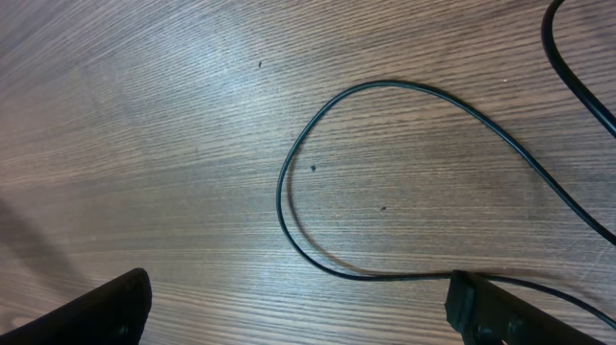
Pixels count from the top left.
Q1. From the camera, how far is the spot at pixel column 536, row 315?
A1. 6.6 centimetres from the camera.

Q2. How far is the spot at pixel column 113, row 41 from where the picture was taken?
A2. About 25.3 centimetres from the camera.

Q3. Less than 27 centimetres between the lens and the spot at pixel column 403, row 234?
A3. yes

Q4. Report the depth value at the spot at pixel column 290, row 81.
A4. That's 20.4 centimetres.

Q5. What's the depth to the spot at pixel column 170, row 77?
A5. It's about 24.2 centimetres away.

Q6. What's the camera's distance to the spot at pixel column 60, row 262?
A6. Approximately 39.9 centimetres.

Q7. the depth at the spot at pixel column 303, row 305?
A7. The camera is 25.9 centimetres from the spot at pixel column 303, row 305.

Q8. need distance the spot at pixel column 113, row 41 to the spot at pixel column 290, row 81
A8. My estimate is 16.3 centimetres.

